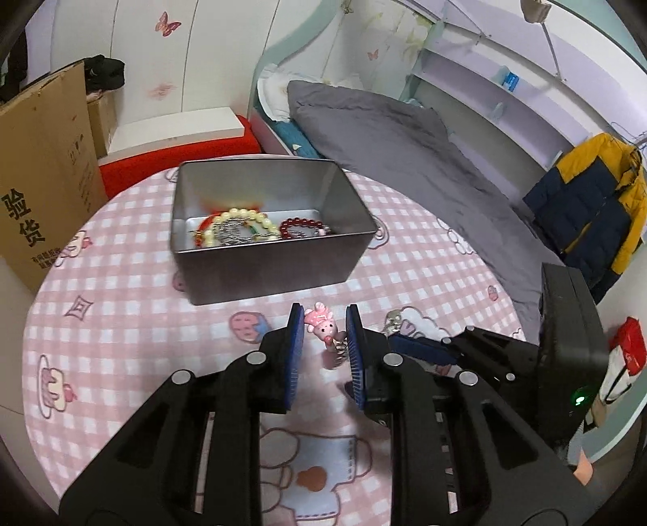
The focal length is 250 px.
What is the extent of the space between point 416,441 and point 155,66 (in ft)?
4.478

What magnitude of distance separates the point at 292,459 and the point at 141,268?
7.37 inches

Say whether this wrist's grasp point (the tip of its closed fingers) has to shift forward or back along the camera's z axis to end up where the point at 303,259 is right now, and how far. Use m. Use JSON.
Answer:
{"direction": "forward", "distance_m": 0.040}

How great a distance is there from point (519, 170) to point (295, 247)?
5.065ft

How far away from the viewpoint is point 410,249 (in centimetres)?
28.1

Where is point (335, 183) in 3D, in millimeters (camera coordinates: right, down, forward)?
(9, -62, 230)

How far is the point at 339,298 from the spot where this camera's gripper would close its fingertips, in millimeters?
83

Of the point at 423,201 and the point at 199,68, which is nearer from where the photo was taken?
the point at 423,201

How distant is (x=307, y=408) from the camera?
146mm

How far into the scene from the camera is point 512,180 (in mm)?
1141

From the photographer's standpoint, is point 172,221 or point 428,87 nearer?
point 172,221

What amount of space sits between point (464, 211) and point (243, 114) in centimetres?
120.3

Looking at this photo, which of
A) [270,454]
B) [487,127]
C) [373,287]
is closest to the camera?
[270,454]

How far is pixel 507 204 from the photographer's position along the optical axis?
3.179ft

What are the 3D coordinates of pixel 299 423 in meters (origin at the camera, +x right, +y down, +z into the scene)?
(-0.017, 0.117, 0.137)

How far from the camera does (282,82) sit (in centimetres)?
104.4

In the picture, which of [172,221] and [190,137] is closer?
[172,221]

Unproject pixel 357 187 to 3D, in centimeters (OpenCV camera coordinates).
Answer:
(4.3, -8.3, 32.9)

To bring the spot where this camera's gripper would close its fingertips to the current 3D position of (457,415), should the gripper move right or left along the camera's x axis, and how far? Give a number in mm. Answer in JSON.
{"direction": "right", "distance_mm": 39}

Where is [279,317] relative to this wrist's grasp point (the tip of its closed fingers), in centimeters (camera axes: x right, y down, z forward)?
(-3.5, 1.7, 5.5)

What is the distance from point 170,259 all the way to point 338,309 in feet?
0.496

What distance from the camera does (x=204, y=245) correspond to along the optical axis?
199mm

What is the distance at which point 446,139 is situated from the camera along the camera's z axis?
1.350 meters

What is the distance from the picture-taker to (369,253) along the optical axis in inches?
10.09

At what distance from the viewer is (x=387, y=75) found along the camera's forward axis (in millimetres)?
1389

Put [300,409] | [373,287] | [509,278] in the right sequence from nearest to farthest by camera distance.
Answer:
[300,409] < [373,287] < [509,278]

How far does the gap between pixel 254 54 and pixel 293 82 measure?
27.7cm
